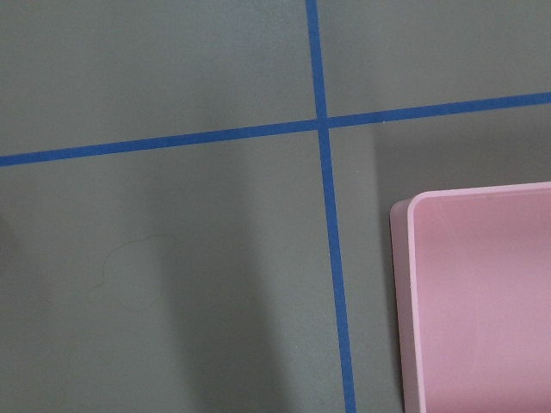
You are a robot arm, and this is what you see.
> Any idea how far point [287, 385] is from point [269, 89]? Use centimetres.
28.7 centimetres
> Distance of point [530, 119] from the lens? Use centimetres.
36.7 centimetres
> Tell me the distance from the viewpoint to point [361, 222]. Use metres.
0.379 metres
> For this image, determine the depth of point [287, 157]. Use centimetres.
38.2 centimetres
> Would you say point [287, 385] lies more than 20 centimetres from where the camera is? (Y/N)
Y
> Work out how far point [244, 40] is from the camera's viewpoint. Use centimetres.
38.0 centimetres
